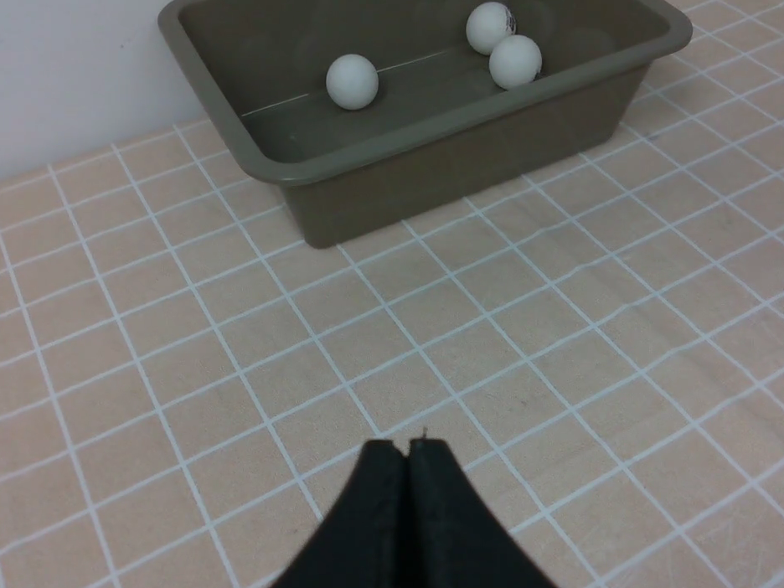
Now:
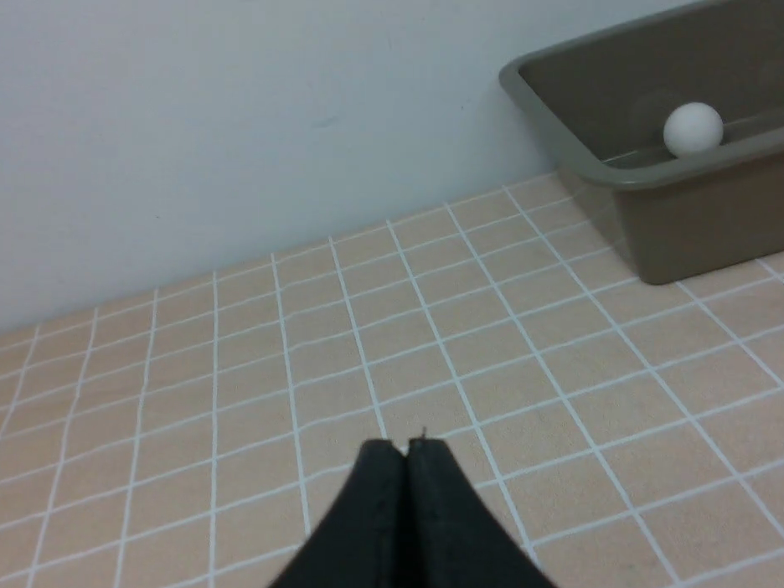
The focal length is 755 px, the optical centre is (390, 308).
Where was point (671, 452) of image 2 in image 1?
[330, 419]
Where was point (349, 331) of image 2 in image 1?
[16, 309]
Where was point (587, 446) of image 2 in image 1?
[261, 421]
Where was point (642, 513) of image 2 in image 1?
[305, 480]
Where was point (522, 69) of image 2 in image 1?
[182, 15]
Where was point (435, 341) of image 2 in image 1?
[112, 317]
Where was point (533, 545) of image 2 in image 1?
[215, 524]
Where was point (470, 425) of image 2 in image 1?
[152, 409]
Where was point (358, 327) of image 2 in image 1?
[25, 303]
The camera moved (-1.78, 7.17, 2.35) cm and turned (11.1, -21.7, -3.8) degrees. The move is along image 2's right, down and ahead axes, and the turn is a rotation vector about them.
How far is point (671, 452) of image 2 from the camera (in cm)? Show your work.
In image 1: (330, 419)
Lens distortion: small
With the camera's turn undone = (330, 419) rotated by (-11.1, 21.7, 3.8) degrees = (615, 590)
Disparity in y = 590 − 452 = 138 px
Pixels from centre = 590 − 308 = 282 px
Depth = (focal length × move down − pixels from centre × move ahead) ÷ disparity = (755 × 7.17 − 282 × 2.35) ÷ 138 = (5413.35 − 662.7) ÷ 138 = 4750.65 ÷ 138 = 34.4 cm
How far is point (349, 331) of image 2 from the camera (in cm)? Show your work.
In image 1: (16, 309)
Lens distortion: small
With the camera's turn undone = (16, 309) rotated by (-11.1, 21.7, 3.8) degrees = (322, 437)
Disparity in y = 437 − 331 = 106 px
Pixels from centre = 437 − 308 = 129 px
Depth = (focal length × move down − pixels from centre × move ahead) ÷ disparity = (755 × 7.17 − 129 × 2.35) ÷ 106 = (5413.35 − 303.15) ÷ 106 = 5110.2 ÷ 106 = 48.2 cm
